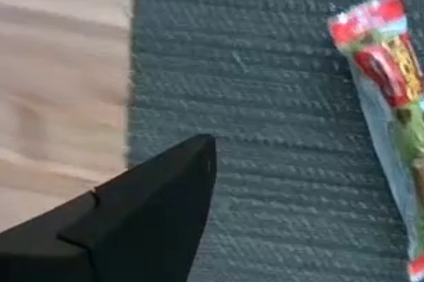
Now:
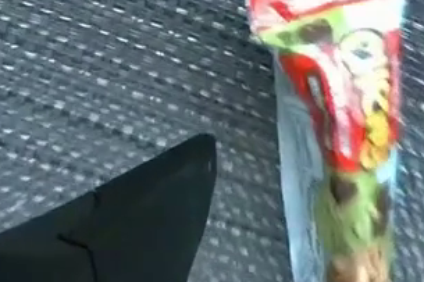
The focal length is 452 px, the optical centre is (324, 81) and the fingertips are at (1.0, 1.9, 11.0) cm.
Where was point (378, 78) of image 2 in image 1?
[404, 56]
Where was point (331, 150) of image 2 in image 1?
[391, 96]
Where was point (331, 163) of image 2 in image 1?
[393, 104]
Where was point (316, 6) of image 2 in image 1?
[364, 30]
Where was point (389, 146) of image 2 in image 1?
[423, 90]
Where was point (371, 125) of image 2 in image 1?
[409, 78]
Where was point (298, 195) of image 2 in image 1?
[383, 142]
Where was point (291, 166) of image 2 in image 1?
[374, 125]
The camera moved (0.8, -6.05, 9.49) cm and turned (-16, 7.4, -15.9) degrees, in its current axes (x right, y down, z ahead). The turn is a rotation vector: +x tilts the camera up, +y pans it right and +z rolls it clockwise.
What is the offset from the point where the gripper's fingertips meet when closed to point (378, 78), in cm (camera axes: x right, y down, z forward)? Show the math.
Same point in image 1: (404, 56)
Lens distortion: small
Without the rotation = (404, 56) rotated by (16, -7.4, 15.9) degrees = (369, -57)
Disparity in y = -57 - 78 = -135 px
Pixels from centre = -57 - 81 = -138 px
Depth = (focal length × move down - pixels from centre × move ahead) / disparity = (452 × (-6.05) - (-138) × 9.49) / (-135) = (-2734.6 - (-1309.62)) / (-135) = -1424.98 / (-135) = 10.6 cm
Right of the camera = (x - centre x) × depth / focal length = (378 - 324) × 10.6 / 452 = 1.3 cm
Down from the camera = (y - centre y) × depth / focal length = (78 - 81) × 10.6 / 452 = -0.1 cm
From the fingertips = (right, down, depth) - fingertips = (1.3, -0.1, 10.6) - (1.0, 1.9, 11.0) = (0.3, -2.0, -0.4) cm
Between the fingers? no
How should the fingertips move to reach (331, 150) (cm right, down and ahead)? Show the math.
Same point in image 1: (391, 96)
Lens distortion: small
Without the rotation = (391, 96) rotated by (16, -7.4, 15.9) degrees = (344, -20)
Disparity in y = -20 - 150 = -170 px
Pixels from centre = -20 - 81 = -101 px
Depth = (focal length × move down - pixels from centre × move ahead) / disparity = (452 × (-6.05) - (-101) × 9.49) / (-170) = (-2734.6 - (-958.49)) / (-170) = -1776.11 / (-170) = 10.4 cm
Right of the camera = (x - centre x) × depth / focal length = (331 - 324) × 10.4 / 452 = 0.2 cm
Down from the camera = (y - centre y) × depth / focal length = (150 - 81) × 10.4 / 452 = 1.6 cm
From the fingertips = (right, down, depth) - fingertips = (0.2, 1.6, 10.4) - (1.0, 1.9, 11.0) = (-0.8, -0.3, -0.6) cm
Between the fingers? yes
